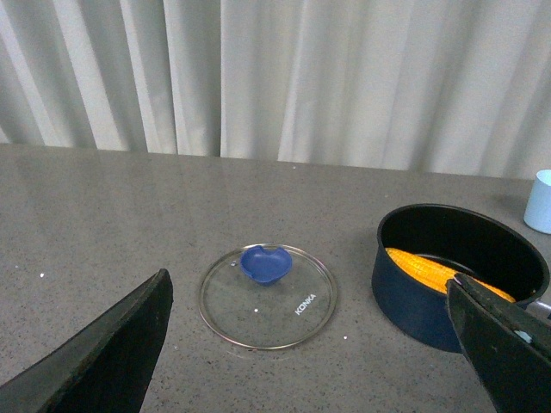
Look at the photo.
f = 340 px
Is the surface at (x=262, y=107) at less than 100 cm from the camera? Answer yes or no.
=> Yes
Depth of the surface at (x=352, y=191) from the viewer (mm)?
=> 640 mm
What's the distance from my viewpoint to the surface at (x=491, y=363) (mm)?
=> 82 mm
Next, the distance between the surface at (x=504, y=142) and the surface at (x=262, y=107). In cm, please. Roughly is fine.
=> 49 cm
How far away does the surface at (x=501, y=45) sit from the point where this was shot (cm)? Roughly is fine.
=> 56 cm
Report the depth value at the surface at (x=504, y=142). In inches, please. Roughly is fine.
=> 26 in
